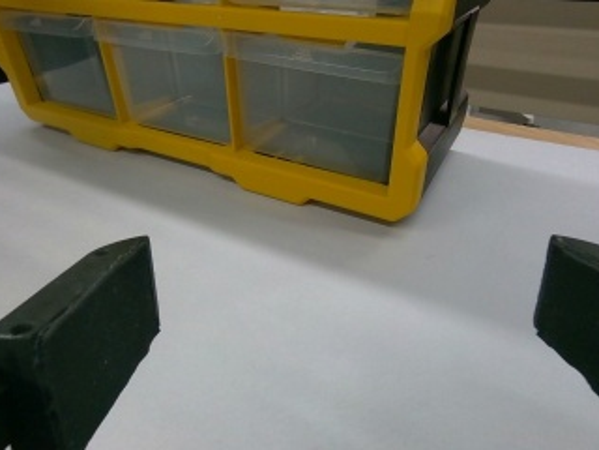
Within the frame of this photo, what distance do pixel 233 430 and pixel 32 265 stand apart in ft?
0.525

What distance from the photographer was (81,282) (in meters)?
0.073

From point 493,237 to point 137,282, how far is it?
0.730 feet

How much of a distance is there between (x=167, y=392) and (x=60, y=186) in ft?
0.702

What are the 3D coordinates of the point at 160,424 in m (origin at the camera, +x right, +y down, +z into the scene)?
(-0.052, 0.075, 0.154)

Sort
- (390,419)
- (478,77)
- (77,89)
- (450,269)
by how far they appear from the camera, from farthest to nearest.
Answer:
(478,77) > (77,89) > (450,269) > (390,419)

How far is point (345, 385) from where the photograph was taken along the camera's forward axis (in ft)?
0.545

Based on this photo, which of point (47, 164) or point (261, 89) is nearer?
point (261, 89)

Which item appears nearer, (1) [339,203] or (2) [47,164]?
(1) [339,203]

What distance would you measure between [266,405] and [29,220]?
0.703 ft

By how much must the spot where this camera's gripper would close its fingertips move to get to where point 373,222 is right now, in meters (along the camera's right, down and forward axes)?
(0.036, -0.008, 0.150)

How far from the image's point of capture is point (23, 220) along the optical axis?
27.3 centimetres

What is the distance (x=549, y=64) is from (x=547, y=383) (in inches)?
49.01

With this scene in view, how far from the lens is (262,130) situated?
0.284 metres

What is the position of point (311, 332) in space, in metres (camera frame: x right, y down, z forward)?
(0.006, 0.050, 0.189)

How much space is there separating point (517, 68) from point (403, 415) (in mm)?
1288

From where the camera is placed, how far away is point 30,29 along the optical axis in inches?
13.13

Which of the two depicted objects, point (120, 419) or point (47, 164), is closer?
point (120, 419)

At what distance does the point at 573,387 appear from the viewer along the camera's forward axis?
6.36 inches

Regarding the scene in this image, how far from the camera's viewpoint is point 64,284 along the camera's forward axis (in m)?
0.073

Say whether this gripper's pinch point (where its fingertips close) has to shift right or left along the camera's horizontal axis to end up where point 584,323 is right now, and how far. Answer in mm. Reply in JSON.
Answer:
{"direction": "right", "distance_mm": 45}

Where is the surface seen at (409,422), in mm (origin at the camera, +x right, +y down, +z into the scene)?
(41, 75, 152)

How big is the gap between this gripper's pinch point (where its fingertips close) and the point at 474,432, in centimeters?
9.5

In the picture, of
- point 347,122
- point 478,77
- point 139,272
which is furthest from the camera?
point 478,77

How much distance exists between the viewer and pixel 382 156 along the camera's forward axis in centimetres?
24.7

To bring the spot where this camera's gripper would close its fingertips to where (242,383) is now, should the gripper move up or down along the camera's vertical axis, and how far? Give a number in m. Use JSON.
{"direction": "down", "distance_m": 0.059}

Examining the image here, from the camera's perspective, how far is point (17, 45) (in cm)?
37.3
